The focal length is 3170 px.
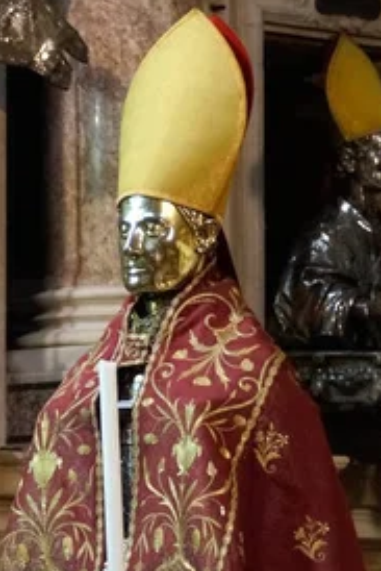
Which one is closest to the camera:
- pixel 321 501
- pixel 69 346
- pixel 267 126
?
pixel 321 501

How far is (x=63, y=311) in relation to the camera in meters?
10.0

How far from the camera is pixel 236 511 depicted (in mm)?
7309

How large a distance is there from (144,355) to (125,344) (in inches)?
3.7

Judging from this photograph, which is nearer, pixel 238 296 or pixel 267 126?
pixel 238 296

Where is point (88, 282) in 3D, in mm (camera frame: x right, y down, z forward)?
(-324, -10, 10044)

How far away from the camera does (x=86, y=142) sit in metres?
10.1

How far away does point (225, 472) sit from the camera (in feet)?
24.0

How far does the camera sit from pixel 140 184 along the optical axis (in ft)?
24.9

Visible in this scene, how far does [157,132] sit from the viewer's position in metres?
7.61

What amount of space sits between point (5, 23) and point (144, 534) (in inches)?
111

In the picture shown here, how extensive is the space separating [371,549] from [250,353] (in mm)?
3511

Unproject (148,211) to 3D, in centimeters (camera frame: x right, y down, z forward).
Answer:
(-10, -18, 754)

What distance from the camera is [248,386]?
292 inches

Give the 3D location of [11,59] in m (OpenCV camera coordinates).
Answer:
(-0.55, -0.70, 9.75)

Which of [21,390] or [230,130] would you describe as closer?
[230,130]

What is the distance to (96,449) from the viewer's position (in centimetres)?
746

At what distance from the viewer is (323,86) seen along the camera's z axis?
36.6 ft

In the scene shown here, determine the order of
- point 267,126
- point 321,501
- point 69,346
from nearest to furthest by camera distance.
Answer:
point 321,501 < point 69,346 < point 267,126

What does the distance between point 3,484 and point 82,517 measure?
2296 millimetres

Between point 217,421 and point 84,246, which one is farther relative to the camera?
point 84,246

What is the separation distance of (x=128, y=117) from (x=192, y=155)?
0.20 meters

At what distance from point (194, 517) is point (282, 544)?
0.22 m
